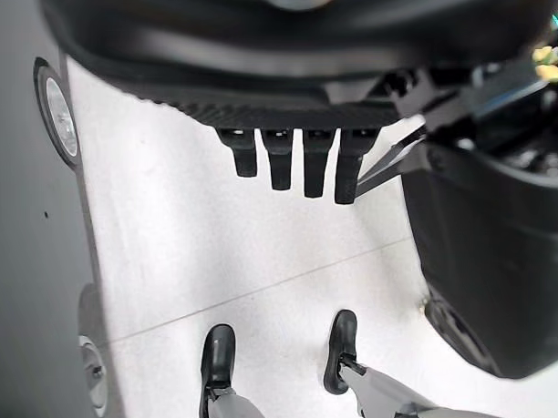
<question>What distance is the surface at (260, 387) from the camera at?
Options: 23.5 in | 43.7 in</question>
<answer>23.5 in</answer>
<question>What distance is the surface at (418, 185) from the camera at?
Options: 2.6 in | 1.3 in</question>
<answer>2.6 in</answer>
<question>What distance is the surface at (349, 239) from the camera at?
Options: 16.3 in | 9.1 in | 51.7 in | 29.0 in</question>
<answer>29.0 in</answer>
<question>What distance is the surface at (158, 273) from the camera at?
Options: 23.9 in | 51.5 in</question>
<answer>23.9 in</answer>
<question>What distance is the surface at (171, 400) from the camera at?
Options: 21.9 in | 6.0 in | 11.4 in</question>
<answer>21.9 in</answer>
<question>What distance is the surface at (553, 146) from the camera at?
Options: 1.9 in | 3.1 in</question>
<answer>1.9 in</answer>
